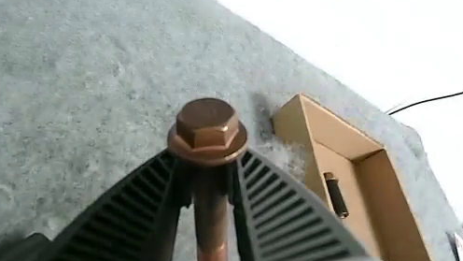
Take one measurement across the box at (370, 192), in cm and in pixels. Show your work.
True size ≈ 19.6 cm
Opposite edges: (286, 104), (430, 255)
Apparent size = sqrt((430 - 286)^2 + (255 - 104)^2) = 209 px
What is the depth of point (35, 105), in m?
0.251
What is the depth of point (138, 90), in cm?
32.6
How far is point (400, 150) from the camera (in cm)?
68.7
